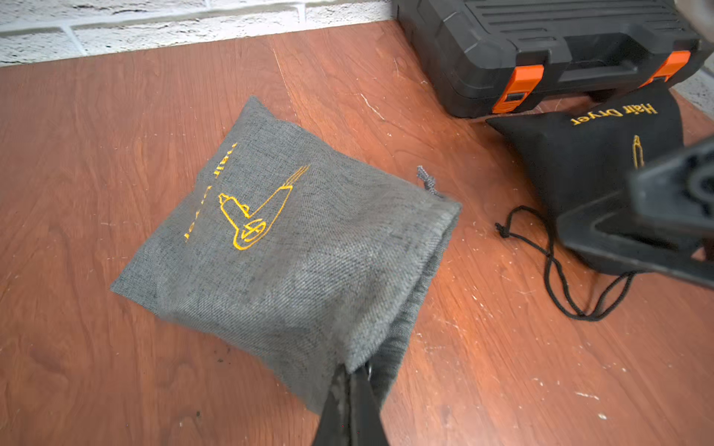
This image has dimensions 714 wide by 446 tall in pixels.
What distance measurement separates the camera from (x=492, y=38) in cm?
27.8

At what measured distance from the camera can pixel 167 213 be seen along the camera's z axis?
246 millimetres

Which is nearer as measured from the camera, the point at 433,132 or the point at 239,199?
the point at 239,199

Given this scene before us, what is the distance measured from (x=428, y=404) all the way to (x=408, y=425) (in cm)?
2.1

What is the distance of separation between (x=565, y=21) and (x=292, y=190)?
0.392 m

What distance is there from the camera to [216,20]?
14.98 inches

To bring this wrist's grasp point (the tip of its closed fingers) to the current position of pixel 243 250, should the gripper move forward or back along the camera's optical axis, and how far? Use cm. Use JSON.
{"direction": "forward", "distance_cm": 9.9}

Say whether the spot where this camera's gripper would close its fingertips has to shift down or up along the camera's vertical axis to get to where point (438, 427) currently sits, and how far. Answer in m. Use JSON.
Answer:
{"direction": "down", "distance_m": 0.089}

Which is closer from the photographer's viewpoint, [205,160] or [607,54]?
[205,160]

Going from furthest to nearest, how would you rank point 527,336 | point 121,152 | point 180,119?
point 180,119 → point 121,152 → point 527,336

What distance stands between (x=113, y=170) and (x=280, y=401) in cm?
27.8

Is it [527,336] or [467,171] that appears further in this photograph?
[467,171]

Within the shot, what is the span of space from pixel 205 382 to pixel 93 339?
97 mm

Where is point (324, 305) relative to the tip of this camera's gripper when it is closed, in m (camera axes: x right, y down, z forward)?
(-0.013, -0.018, 0.021)

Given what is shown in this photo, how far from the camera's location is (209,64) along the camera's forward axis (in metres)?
0.347

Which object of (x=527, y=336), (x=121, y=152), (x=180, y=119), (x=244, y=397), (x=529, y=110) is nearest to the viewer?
(x=244, y=397)

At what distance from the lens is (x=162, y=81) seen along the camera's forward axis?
326 millimetres

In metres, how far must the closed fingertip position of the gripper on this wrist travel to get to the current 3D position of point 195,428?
0.160

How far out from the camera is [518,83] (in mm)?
287

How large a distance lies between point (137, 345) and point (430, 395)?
233mm

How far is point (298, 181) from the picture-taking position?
229mm

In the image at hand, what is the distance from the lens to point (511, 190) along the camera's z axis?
28.9cm

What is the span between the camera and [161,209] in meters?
0.248

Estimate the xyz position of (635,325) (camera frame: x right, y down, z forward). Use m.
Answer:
(0.267, 0.084, 0.234)

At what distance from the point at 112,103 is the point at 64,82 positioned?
76mm

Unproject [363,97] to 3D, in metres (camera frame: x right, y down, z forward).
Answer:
(0.016, -0.169, 0.341)

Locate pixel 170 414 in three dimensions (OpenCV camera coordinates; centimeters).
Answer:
(-13.0, 12.4, 17.9)
